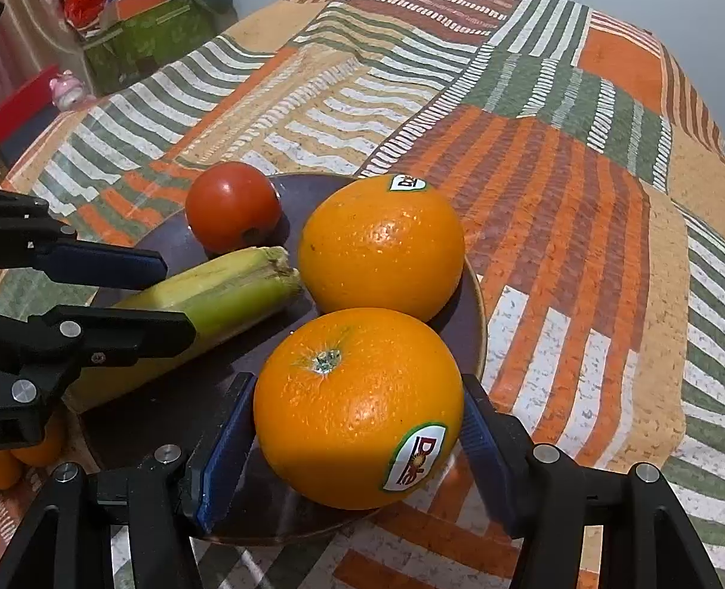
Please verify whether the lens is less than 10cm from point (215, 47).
no
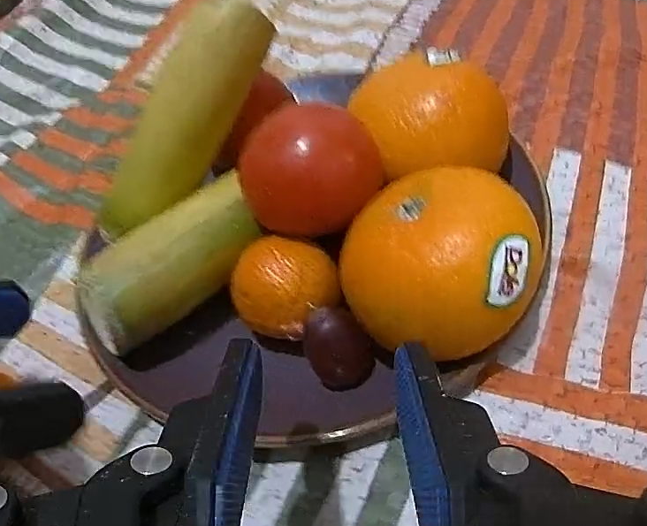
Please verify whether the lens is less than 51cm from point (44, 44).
yes
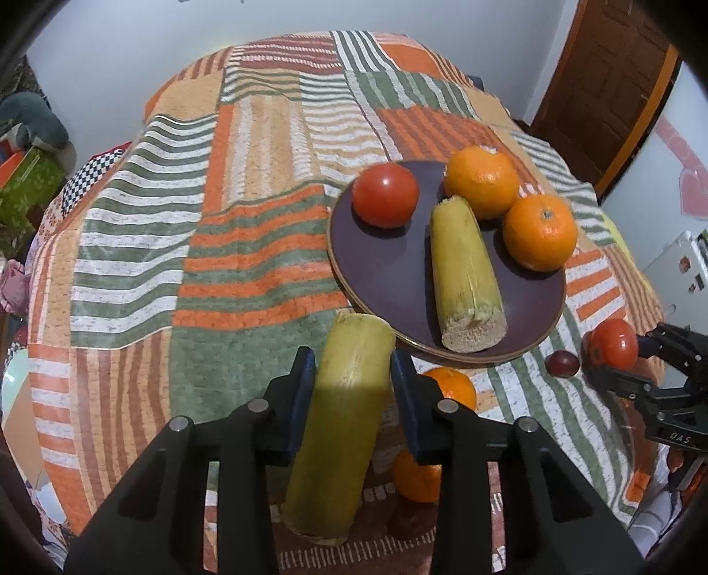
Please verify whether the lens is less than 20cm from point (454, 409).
yes
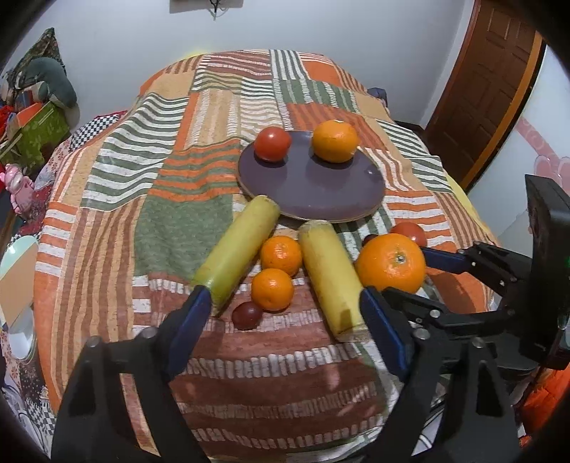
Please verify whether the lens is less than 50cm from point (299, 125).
yes
